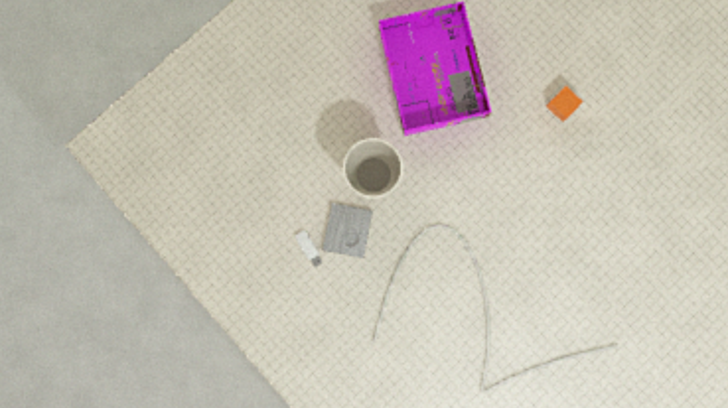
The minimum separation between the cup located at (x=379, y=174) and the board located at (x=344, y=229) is 2.0 cm.
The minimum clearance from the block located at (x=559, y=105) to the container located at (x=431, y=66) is 7.8 cm.
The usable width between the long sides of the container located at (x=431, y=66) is 10.9 cm.
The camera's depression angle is 87°.
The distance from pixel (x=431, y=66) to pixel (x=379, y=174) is 16.1 cm.
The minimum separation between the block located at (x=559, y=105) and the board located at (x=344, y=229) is 26.8 cm.
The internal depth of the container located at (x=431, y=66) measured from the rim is 3.7 cm.
